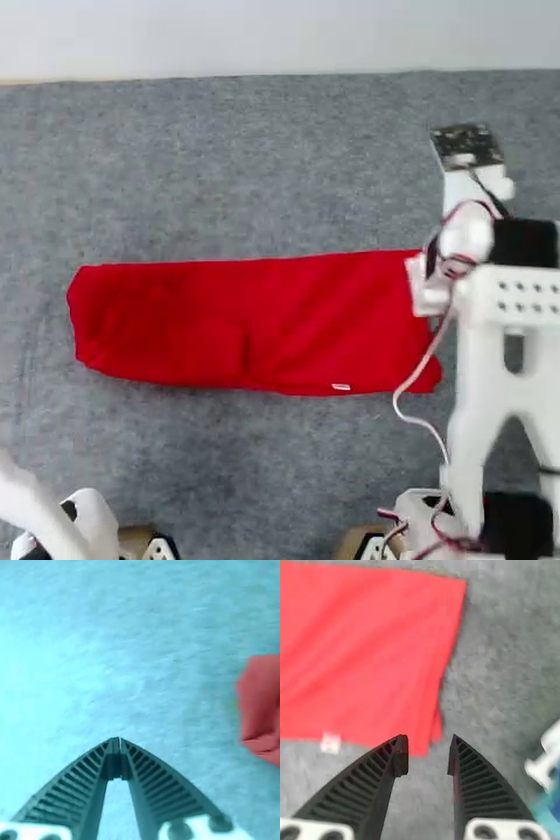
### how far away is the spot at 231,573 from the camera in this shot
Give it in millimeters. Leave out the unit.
319

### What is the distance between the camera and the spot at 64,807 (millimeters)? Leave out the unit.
86

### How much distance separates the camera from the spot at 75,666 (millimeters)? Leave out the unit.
359

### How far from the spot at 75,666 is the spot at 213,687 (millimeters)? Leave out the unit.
185

